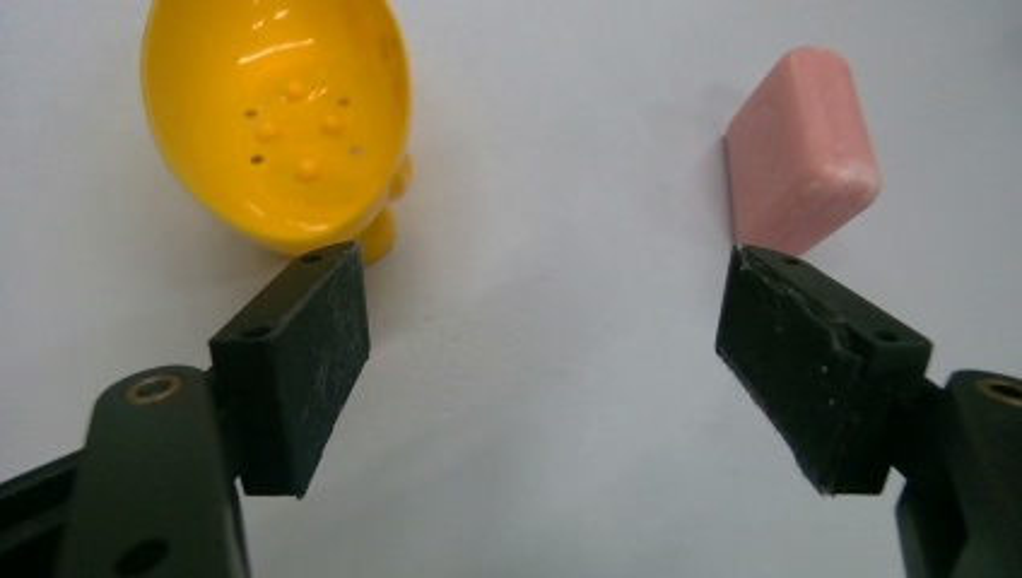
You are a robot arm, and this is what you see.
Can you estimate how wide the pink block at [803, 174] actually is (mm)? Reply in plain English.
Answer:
The physical width of the pink block at [803, 174] comes out to 55 millimeters.
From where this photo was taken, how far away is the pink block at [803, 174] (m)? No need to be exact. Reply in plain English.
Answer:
The estimated depth of the pink block at [803, 174] from the camera is 0.18 meters.
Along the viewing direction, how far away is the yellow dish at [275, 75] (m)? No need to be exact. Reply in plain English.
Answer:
From the viewpoint of this photo, the yellow dish at [275, 75] is 0.17 meters away.
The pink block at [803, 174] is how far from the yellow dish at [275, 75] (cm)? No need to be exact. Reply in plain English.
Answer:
As the crow flies, the yellow dish at [275, 75] to the pink block at [803, 174] is 18 centimeters.
